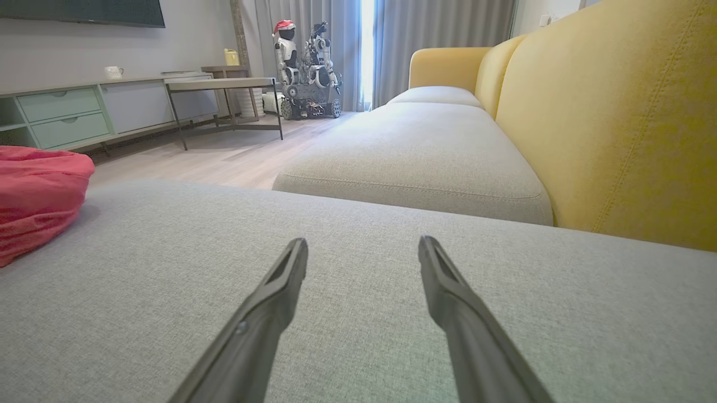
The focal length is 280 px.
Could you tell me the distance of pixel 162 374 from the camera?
148 millimetres

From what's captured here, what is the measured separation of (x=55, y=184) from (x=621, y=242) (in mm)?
590

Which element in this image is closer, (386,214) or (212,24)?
(386,214)

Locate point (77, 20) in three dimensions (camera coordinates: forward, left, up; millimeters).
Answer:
(1693, 1869, 1353)

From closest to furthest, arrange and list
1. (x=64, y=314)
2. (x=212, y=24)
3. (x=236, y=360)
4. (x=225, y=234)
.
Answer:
(x=236, y=360), (x=64, y=314), (x=225, y=234), (x=212, y=24)

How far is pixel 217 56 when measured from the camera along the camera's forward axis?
2.943 metres

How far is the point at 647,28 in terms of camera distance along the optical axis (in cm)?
32.8

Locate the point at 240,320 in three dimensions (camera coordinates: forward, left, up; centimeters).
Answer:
(7.2, 3.1, -2.5)

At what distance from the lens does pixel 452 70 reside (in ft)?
7.800

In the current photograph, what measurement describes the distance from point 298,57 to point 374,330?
12.750 ft

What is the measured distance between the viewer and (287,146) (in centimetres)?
207.5

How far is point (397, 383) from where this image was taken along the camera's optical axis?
0.141 metres

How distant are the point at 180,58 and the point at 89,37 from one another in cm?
77.7

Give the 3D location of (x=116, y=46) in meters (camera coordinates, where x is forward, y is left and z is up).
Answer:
(2.015, 1.857, 1.364)

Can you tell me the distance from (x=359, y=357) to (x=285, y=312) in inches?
3.52

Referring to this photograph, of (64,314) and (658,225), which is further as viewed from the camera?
(658,225)

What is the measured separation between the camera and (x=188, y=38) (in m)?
2.593

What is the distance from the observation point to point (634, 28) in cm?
35.1

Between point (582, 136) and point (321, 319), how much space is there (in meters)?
0.521

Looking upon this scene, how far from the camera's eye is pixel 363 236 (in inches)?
10.52

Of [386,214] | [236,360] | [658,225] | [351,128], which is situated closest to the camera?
[236,360]

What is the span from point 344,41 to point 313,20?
0.447 metres

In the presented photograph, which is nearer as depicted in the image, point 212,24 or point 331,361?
point 331,361
